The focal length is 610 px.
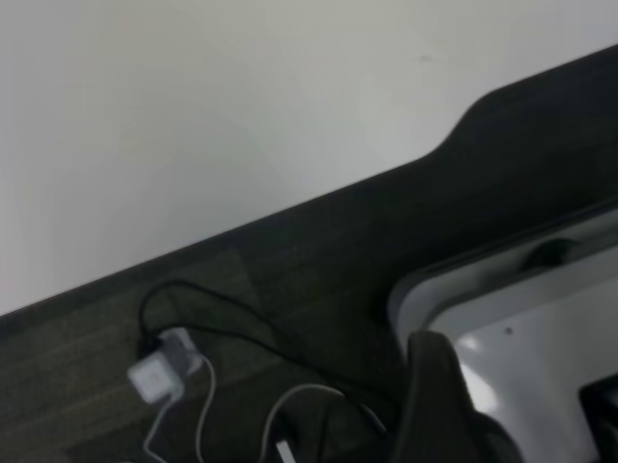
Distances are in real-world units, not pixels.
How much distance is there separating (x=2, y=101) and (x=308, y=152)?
0.675 feet

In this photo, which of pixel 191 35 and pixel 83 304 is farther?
pixel 83 304

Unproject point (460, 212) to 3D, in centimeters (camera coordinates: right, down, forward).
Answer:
(31.7, -4.1, 127.6)

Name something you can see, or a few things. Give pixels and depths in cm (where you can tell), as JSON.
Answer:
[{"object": "small white adapter", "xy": [157, 375], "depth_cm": 114.7}, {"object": "white base plate", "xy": [529, 329]}]

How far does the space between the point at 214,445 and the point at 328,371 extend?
0.284 m

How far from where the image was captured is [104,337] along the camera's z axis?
48.99 inches

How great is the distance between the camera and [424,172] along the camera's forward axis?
1.268m

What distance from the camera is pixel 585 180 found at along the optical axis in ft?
4.244

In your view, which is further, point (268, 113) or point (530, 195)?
point (530, 195)

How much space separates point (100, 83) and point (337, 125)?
16.1cm

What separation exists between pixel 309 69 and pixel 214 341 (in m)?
0.936

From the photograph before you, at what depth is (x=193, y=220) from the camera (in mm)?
420

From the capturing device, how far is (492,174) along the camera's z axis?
127.7 centimetres

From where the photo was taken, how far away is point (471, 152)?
127.3 cm

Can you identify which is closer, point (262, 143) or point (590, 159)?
point (262, 143)

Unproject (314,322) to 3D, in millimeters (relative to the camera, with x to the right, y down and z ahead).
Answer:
(13, 191, 1271)

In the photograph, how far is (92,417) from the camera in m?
1.255

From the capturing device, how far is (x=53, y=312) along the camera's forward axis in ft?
4.048
